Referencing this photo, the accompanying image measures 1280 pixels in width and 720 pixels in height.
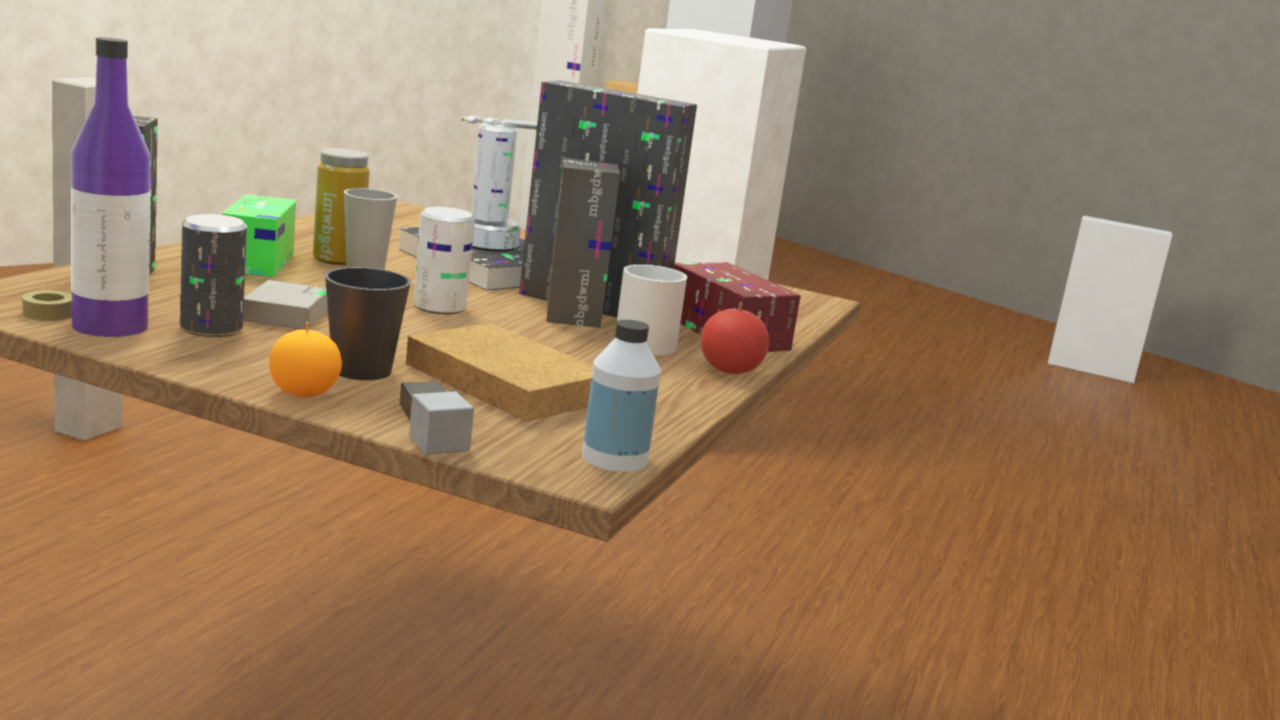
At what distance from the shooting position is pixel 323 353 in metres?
1.211

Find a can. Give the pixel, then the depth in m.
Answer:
(212, 275), 1.343 m

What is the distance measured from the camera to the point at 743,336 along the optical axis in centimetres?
144.7

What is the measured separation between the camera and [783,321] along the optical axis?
158.9 cm

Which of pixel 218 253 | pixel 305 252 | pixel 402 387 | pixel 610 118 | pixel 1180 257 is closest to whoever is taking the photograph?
pixel 402 387

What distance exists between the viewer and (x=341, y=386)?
4.188 ft

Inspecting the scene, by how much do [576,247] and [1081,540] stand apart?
1.612 m

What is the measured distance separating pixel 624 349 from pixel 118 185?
0.558 meters

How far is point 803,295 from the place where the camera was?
6.257 ft

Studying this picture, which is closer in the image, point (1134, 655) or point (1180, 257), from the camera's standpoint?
point (1134, 655)

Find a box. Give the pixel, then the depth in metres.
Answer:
(644, 179), 1.593 metres

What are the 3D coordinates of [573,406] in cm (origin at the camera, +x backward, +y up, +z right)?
(-129.4, -4.7, -6.8)

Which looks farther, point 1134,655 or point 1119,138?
point 1119,138

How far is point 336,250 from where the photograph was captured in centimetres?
171.0

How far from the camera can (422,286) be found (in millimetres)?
1555

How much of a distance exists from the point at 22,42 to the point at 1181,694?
10.549 feet

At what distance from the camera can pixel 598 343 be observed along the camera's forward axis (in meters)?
1.534

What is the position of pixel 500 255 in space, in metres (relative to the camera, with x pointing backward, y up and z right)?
(-1.762, 0.145, -0.194)

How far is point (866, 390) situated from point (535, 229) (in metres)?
2.016
